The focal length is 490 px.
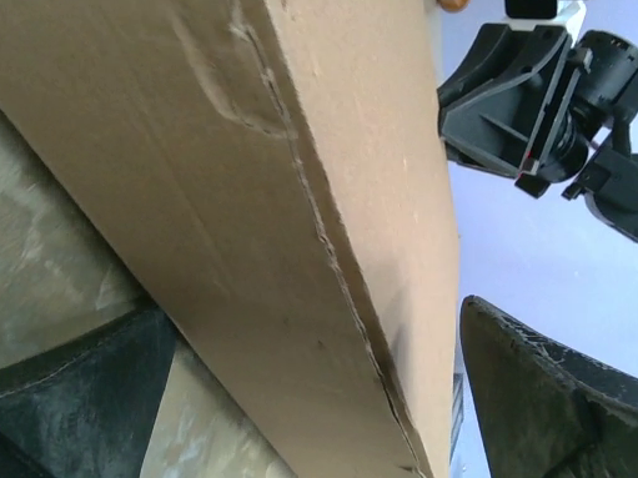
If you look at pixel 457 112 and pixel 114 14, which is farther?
pixel 457 112

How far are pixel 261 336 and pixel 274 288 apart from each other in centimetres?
2.4

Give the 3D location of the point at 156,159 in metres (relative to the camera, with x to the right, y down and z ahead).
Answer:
(-0.031, -0.015, 0.094)

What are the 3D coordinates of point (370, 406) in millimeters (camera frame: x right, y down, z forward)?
(15, 50, 145)

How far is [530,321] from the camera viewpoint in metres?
0.676

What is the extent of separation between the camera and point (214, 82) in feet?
0.256

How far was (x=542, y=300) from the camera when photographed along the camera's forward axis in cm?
66.4

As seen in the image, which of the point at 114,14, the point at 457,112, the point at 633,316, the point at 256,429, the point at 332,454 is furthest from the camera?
the point at 633,316

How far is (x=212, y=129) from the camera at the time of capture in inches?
3.34

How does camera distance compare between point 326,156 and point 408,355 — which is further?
point 408,355

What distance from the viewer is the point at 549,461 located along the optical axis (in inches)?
3.35

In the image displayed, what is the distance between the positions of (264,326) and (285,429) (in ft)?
0.234

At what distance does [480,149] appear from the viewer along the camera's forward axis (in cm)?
30.2

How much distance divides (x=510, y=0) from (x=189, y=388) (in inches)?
12.97

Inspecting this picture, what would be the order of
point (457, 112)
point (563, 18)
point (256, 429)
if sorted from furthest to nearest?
point (563, 18) > point (457, 112) > point (256, 429)

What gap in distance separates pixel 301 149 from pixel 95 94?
0.125 ft

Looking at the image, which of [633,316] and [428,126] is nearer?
[428,126]

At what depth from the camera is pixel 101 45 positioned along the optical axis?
7.9 cm

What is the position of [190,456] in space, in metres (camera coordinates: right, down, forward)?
(-0.044, 0.075, 0.170)

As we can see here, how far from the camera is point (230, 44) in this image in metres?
0.072

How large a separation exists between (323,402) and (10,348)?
0.282 ft

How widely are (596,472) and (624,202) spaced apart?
0.340 metres

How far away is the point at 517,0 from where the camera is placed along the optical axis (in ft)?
1.083
